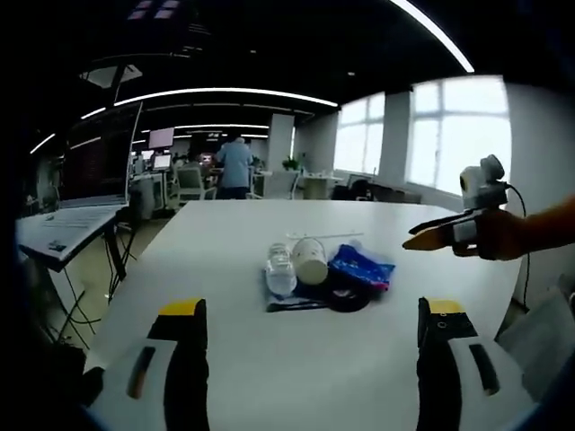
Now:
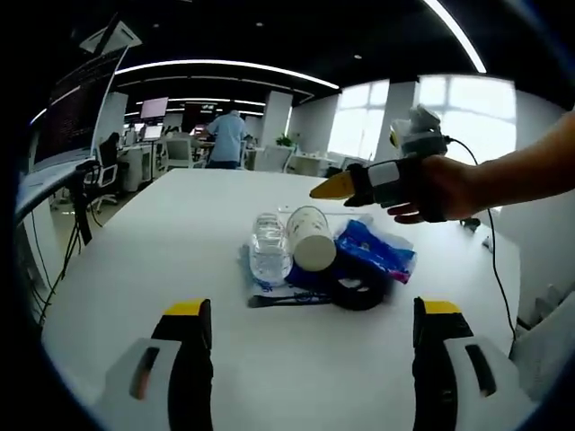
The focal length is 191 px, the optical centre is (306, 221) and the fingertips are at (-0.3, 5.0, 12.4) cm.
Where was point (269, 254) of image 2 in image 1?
[280, 274]
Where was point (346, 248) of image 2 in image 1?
[338, 266]
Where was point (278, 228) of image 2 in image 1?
[286, 255]
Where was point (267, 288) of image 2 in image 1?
[280, 298]
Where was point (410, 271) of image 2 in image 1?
[390, 281]
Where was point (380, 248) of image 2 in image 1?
[367, 264]
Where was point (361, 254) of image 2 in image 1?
[350, 271]
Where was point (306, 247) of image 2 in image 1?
[306, 269]
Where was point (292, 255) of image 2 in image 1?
[296, 275]
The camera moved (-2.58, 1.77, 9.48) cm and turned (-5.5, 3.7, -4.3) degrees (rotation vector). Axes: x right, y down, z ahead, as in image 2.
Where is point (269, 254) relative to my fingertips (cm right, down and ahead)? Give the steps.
Match in image 1: (280, 274)
Lens distortion: small
Without the rotation = (280, 274) rotated by (5.5, -3.7, 4.3) degrees = (265, 253)
Shift in x = 265 - 269 = -4 px, too small to triangulate
Depth by eye ≈ 23.6 cm
Right of the camera ≈ -4.7 cm
Down from the camera ≈ 4.2 cm
Offset = (right, down, depth) - fingertips = (-4.7, 4.2, 23.6) - (-0.3, 5.0, 12.4) = (-4.4, -0.8, 11.2) cm
Between the fingers? no
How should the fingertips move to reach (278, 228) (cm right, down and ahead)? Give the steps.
Match in image 1: (286, 255)
Lens distortion: small
Without the rotation = (286, 255) rotated by (5.5, -3.7, 4.3) degrees = (272, 235)
Shift in y = 235 - 228 = 7 px, too small to triangulate
Depth by eye ≈ 27.2 cm
Right of the camera = (x - centre x) × depth / focal length = (278 - 306) × 27.2 / 191 = -4.0 cm
Down from the camera = (y - centre y) × depth / focal length = (228 - 221) × 27.2 / 191 = 1.0 cm
Offset = (right, down, depth) - fingertips = (-4.0, 1.0, 27.2) - (-0.3, 5.0, 12.4) = (-3.7, -4.0, 14.8) cm
Between the fingers? no
